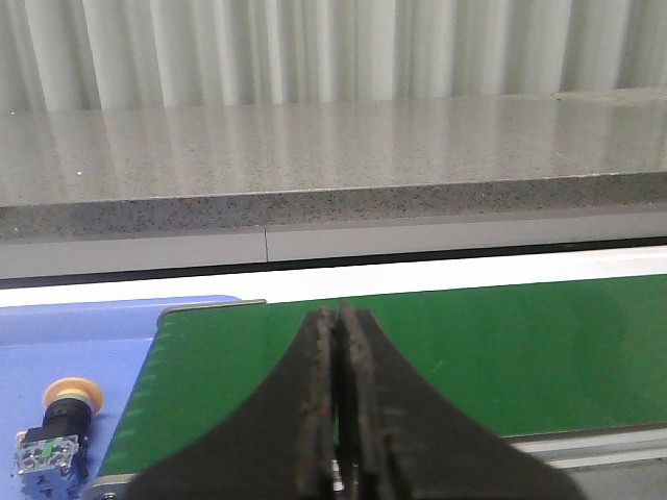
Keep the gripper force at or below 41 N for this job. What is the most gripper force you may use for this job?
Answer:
41 N
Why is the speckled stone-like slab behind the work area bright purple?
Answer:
The speckled slab isn't purple; it is a greyish-beige colour.
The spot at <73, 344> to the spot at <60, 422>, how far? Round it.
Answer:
14 cm
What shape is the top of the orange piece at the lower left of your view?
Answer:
The top of the orange piece is round.
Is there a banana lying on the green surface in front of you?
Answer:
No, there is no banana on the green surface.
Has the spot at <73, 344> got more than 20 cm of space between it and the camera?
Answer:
yep
